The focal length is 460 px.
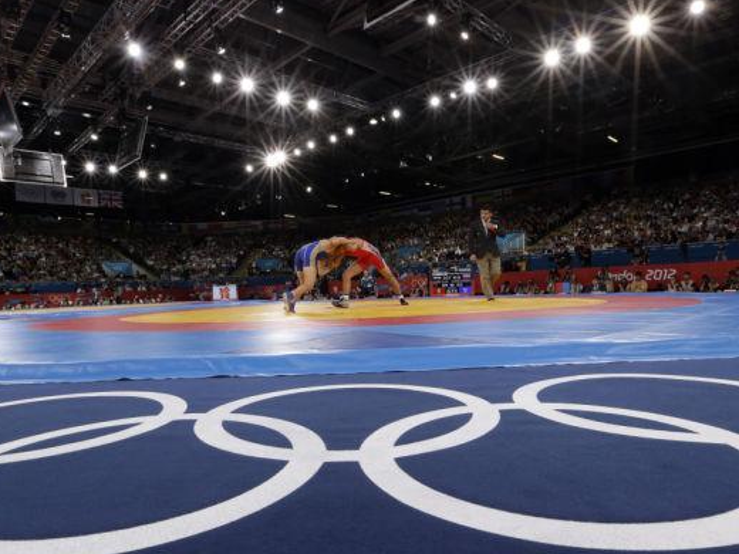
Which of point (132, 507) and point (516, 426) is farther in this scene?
point (516, 426)

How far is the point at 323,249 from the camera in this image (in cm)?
667

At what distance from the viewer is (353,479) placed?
4.19ft

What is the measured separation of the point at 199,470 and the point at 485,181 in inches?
1179

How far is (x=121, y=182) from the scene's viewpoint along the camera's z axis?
27.7 meters

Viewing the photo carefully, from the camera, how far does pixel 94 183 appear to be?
27.7 m

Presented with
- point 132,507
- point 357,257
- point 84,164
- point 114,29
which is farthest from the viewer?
point 84,164

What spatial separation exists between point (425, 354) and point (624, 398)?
109 centimetres

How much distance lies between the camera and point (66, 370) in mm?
2707

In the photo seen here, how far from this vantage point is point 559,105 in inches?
718

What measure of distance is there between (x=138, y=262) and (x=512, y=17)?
29.1 metres

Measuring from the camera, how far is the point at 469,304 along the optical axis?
7.63 metres

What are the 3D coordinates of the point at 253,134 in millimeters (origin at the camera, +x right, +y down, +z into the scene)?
(-4805, -5879, 18774)

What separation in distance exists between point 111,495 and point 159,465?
0.69ft

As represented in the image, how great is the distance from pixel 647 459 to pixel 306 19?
40.6 feet

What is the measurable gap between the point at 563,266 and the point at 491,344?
14691 mm

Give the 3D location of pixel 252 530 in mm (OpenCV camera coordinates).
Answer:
(-263, 568, 1001)

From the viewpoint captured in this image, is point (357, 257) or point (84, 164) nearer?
point (357, 257)

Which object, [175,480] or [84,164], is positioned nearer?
[175,480]

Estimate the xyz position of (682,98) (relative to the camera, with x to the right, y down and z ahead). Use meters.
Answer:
(11.78, -6.71, 17.96)

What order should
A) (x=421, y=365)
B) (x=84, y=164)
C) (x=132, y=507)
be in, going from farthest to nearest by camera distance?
(x=84, y=164) → (x=421, y=365) → (x=132, y=507)

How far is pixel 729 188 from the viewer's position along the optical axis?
781 inches

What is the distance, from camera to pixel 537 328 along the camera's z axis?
378 centimetres
